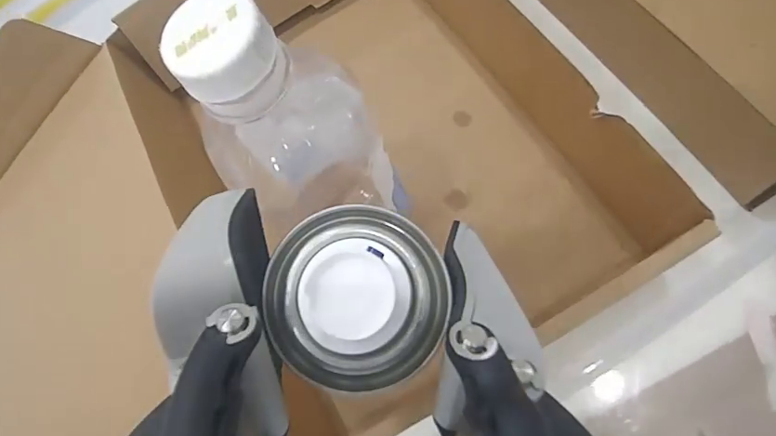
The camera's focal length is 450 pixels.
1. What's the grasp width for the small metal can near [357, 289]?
0.045 metres
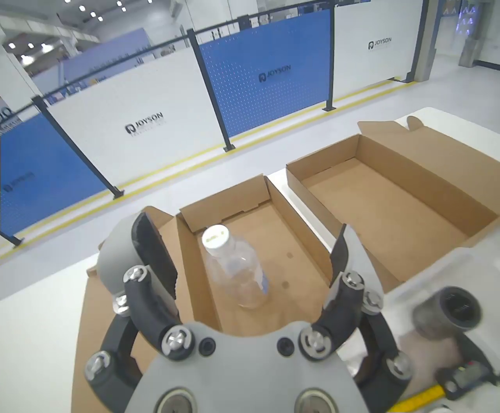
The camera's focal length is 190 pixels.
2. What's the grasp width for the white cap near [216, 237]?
0.030 metres
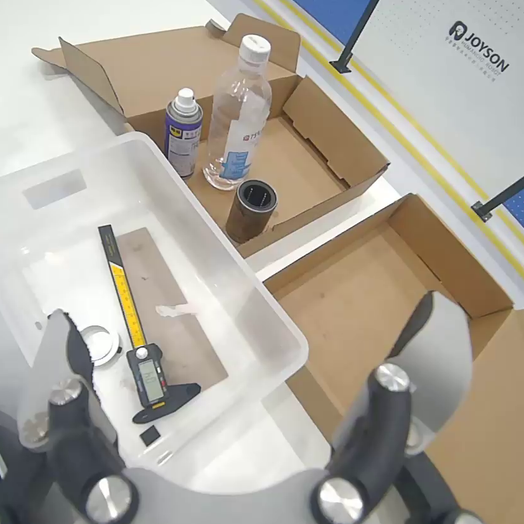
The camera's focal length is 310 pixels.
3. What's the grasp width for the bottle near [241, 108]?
0.064 metres
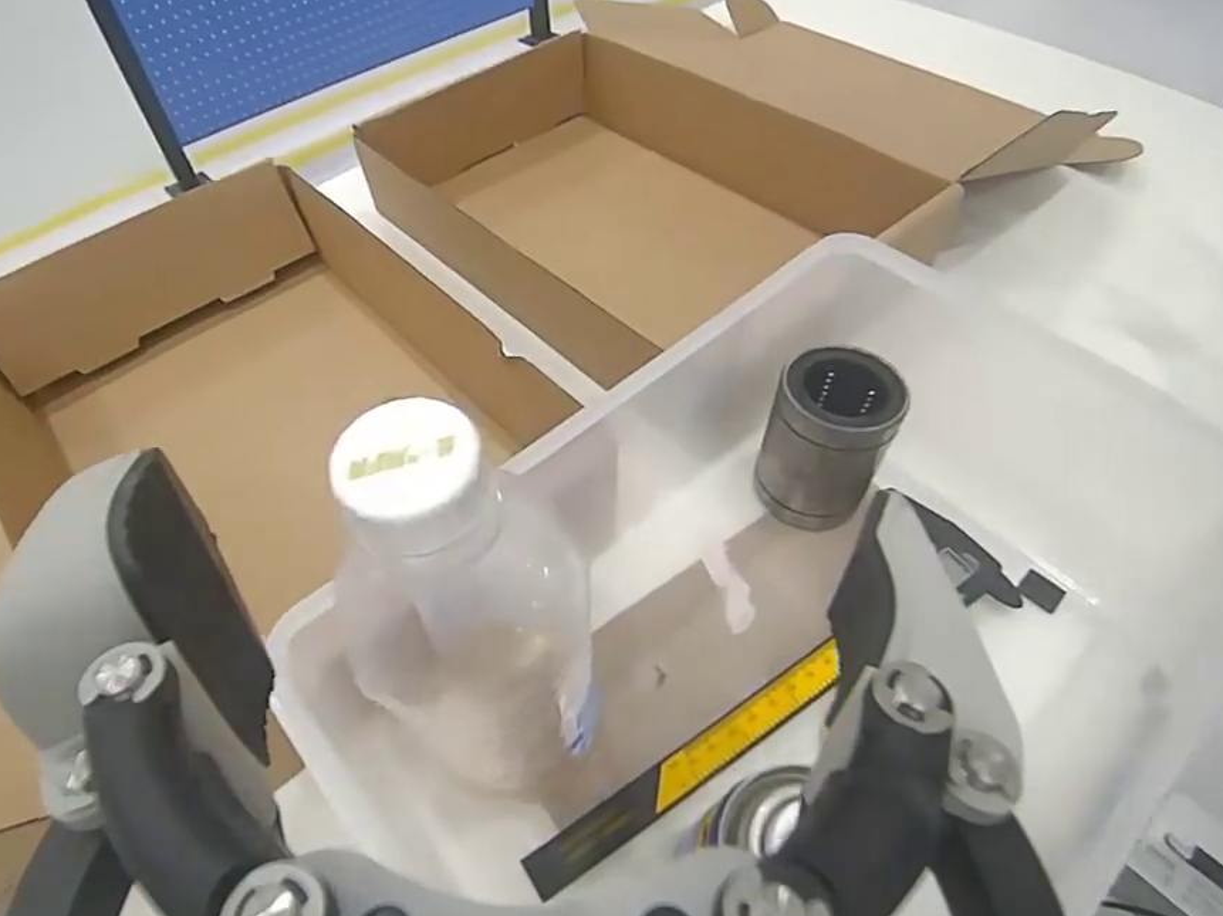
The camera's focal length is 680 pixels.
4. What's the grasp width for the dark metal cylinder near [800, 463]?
0.046 metres
